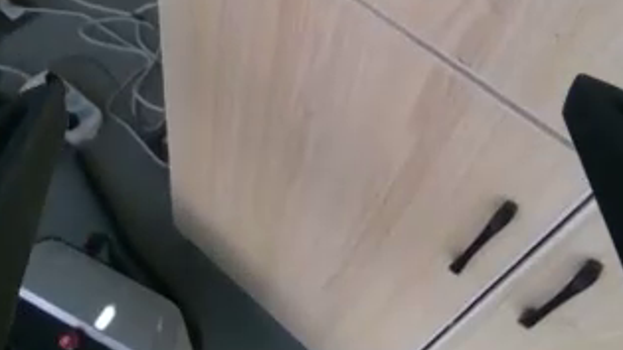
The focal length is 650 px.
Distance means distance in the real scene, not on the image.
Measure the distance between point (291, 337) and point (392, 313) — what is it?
16.54 inches

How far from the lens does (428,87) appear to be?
0.45 metres

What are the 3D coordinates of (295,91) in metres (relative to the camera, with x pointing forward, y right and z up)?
(0.566, -0.016, 0.073)

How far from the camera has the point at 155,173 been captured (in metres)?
1.23

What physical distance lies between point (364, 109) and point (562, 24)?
19.3 cm

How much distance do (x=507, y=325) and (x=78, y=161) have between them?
905 mm

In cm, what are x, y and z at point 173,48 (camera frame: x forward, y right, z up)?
(66.8, -14.8, 13.4)

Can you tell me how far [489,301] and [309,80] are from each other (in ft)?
0.81

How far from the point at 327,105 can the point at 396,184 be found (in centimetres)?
9.0

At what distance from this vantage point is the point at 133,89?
1.30 metres

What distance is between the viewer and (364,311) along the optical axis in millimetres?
774

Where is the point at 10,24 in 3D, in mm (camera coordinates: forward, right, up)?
(1352, -660, 328)

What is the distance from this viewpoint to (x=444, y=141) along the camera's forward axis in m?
0.48

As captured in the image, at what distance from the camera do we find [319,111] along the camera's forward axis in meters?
0.56

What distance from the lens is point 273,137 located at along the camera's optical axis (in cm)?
64.5

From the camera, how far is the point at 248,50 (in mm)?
571

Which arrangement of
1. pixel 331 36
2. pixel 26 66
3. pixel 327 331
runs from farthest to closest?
pixel 26 66 > pixel 327 331 > pixel 331 36

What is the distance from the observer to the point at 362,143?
0.55 metres

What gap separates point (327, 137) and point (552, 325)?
0.786 ft

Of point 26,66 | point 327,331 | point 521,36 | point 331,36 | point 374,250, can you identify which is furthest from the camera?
point 26,66

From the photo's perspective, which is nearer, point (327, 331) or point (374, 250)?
point (374, 250)

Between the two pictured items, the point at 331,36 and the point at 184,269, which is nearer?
the point at 331,36

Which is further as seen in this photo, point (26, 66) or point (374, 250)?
point (26, 66)
